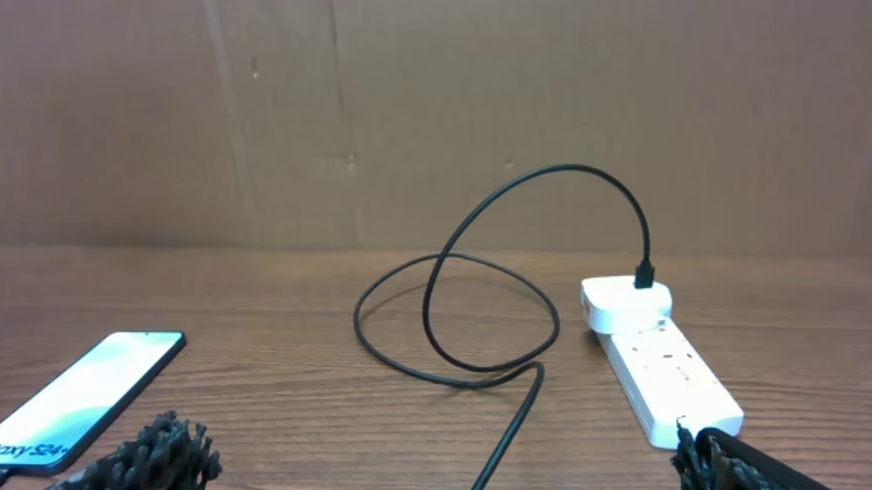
[request] Which way must you shift to be aligned with the phone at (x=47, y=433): left or right?
[reply] left
[request] Tell me the distance from the viewpoint to the phone. In mm, please. Roughly is fine. Don't use digits.
[reply] three hundred forty-three millimetres
